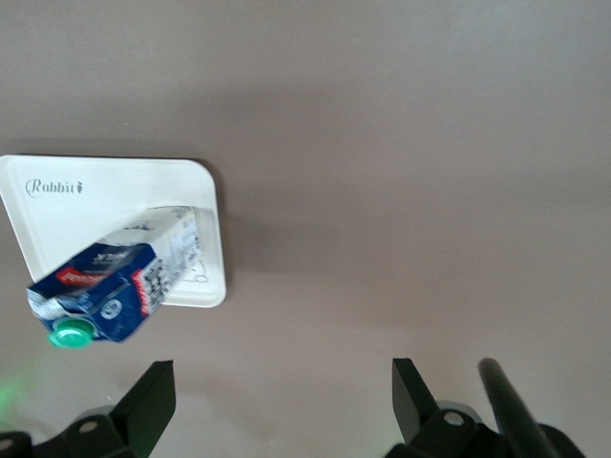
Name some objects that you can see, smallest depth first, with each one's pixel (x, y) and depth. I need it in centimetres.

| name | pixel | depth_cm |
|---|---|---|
| blue milk carton | [111, 287] | 32.7 |
| white plastic tray | [57, 207] | 50.3 |

